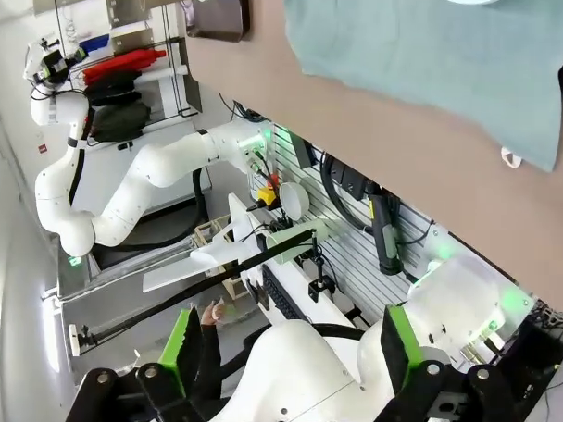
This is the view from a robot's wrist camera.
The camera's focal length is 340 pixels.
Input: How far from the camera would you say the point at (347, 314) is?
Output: 96.5cm
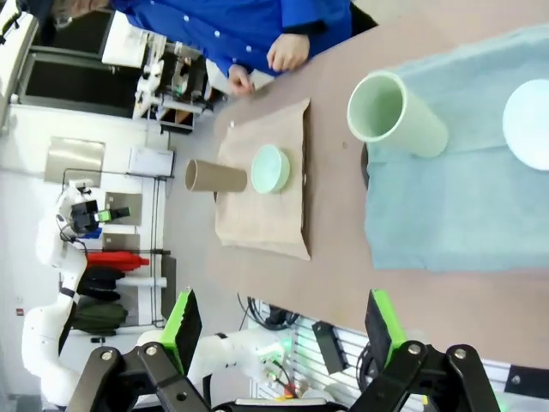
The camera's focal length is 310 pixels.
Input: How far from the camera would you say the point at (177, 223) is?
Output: 370.0cm
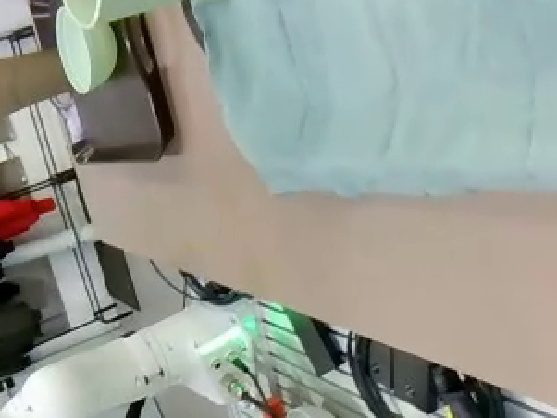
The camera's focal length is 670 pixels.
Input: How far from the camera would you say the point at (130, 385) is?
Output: 102.0cm
